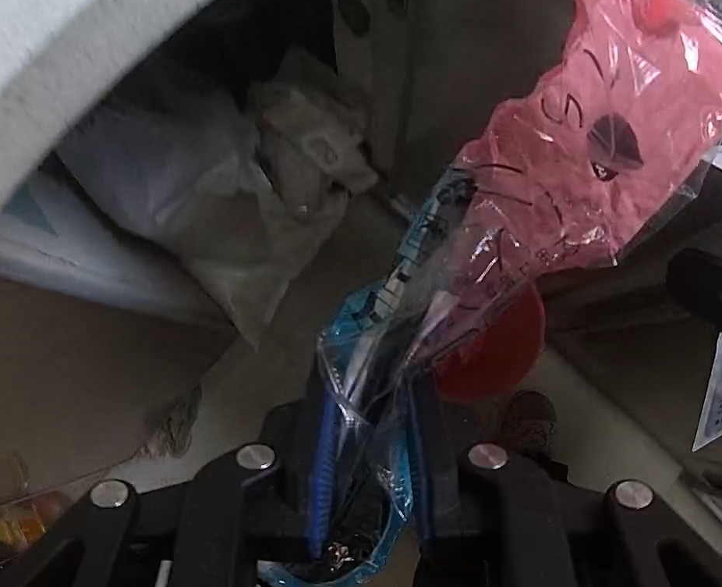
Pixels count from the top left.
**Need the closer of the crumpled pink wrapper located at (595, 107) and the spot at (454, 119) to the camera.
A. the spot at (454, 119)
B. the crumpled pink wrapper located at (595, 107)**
B.

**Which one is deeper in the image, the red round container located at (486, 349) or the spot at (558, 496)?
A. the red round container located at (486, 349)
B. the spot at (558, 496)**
A.

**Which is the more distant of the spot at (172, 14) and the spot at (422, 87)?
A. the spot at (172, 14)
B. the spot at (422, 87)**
B.

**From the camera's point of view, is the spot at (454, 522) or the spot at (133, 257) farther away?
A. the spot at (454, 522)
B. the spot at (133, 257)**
B.

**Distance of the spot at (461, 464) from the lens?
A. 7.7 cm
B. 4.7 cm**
A.

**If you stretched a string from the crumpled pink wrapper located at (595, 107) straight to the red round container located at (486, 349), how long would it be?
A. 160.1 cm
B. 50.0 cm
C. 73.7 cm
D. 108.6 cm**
C.

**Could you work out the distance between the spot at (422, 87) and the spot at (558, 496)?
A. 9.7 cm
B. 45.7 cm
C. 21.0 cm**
B.

